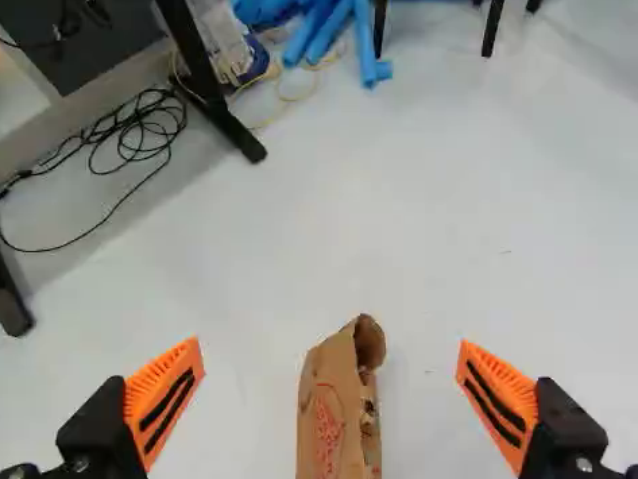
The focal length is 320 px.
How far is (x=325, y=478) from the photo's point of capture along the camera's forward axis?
0.513 metres

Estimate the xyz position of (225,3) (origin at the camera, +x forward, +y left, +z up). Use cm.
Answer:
(119.6, 31.4, 79.3)

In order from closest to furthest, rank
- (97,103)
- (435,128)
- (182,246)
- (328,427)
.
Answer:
(328,427) < (182,246) < (435,128) < (97,103)

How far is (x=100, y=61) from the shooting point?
1228 mm

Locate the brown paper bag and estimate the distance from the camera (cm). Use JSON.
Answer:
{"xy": [331, 443], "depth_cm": 52.6}

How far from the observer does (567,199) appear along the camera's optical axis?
98.2 centimetres

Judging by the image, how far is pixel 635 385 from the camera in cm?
71.0

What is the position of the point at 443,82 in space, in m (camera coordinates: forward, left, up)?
(1.278, -0.469, 0.585)

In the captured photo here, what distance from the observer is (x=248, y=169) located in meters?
1.159

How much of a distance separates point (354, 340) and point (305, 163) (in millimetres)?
733

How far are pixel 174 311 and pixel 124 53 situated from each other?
985 mm

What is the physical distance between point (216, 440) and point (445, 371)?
1.951 feet

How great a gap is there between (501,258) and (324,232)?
52.0 centimetres

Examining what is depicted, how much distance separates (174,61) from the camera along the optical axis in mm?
1394

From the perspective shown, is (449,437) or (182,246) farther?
(182,246)

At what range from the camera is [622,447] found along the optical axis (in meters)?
0.649

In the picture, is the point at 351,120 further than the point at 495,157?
Yes

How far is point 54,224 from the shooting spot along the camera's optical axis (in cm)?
111.8
